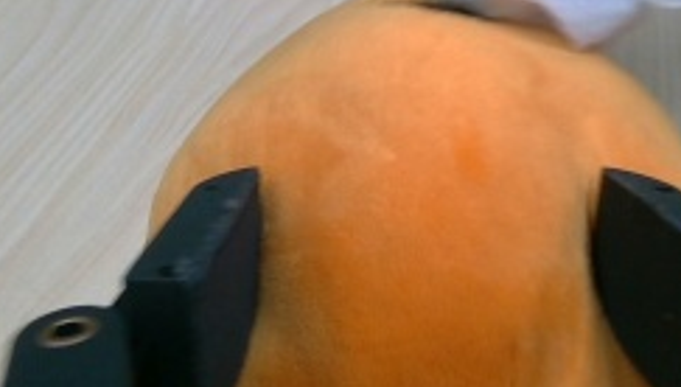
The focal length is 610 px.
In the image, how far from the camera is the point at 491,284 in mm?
86

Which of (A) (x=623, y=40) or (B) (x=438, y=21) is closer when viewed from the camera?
(B) (x=438, y=21)

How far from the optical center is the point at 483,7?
5.16 inches

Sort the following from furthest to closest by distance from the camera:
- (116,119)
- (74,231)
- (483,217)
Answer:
1. (116,119)
2. (74,231)
3. (483,217)

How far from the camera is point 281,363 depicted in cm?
9.1

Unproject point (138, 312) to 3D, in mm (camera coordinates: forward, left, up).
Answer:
(68, 22, -13)

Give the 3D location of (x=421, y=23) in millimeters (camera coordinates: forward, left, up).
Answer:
(107, -15, 30)

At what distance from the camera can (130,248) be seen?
211 millimetres

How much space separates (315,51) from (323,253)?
3.8 centimetres

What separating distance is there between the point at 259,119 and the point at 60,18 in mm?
240

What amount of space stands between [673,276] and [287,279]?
0.175 feet

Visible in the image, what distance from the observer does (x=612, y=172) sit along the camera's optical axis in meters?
0.09

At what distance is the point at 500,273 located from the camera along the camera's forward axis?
0.09 metres

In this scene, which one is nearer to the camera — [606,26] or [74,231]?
[606,26]

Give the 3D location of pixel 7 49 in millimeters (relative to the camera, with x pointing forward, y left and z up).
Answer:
(285, 153, 67)

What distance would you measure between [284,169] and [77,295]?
13.4 centimetres

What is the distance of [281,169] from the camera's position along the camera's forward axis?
0.10m

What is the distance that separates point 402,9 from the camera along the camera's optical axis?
11.5 centimetres

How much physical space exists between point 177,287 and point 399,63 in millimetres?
51

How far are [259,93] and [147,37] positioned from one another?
0.648ft

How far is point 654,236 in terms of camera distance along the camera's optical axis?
0.08 metres

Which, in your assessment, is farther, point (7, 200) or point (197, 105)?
point (197, 105)

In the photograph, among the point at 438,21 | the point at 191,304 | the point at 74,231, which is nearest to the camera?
the point at 191,304
